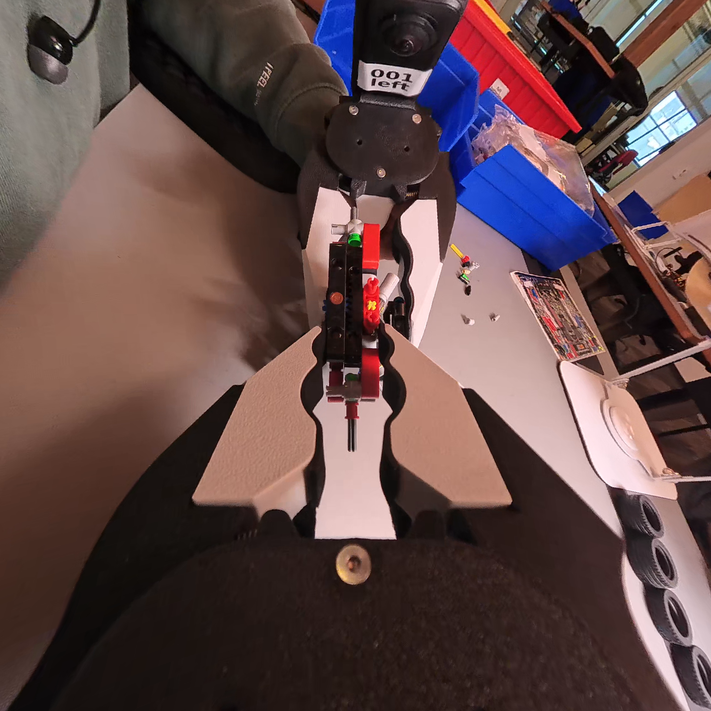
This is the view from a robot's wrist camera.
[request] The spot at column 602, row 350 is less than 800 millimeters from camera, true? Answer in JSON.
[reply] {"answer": true}
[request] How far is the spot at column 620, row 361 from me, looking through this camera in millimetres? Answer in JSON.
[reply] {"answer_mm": 1996}
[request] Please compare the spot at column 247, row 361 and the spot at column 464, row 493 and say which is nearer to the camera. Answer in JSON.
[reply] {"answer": "spot at column 464, row 493"}
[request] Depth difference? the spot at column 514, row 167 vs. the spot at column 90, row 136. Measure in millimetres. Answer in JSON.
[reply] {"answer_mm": 227}
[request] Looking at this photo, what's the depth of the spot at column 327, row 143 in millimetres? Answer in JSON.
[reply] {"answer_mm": 184}
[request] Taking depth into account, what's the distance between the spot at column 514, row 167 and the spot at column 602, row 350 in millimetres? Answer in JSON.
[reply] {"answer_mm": 361}
